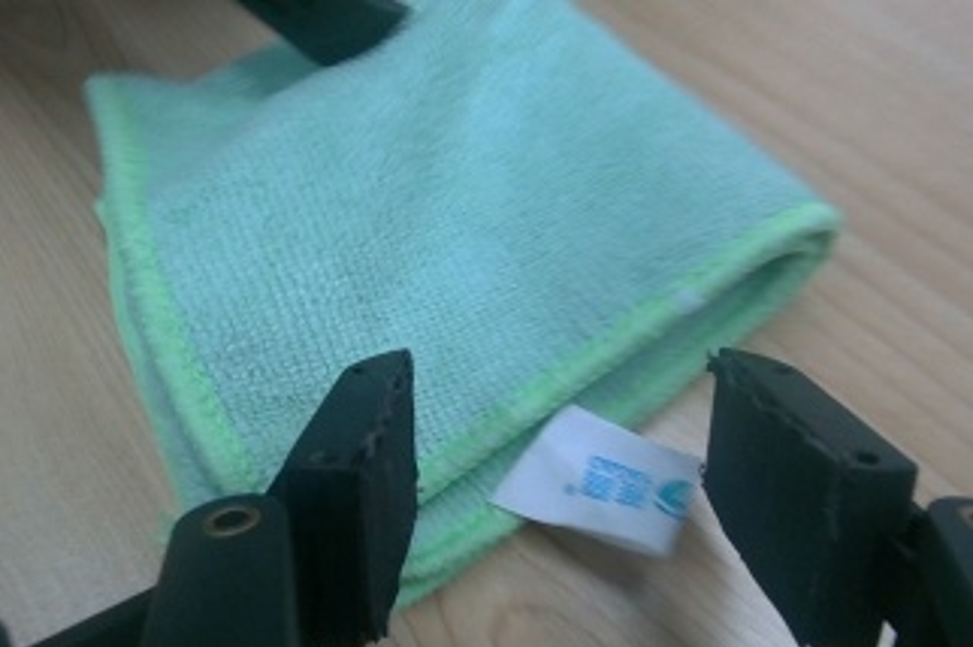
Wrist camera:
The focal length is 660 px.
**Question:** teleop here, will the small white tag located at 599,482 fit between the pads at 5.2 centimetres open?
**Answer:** yes

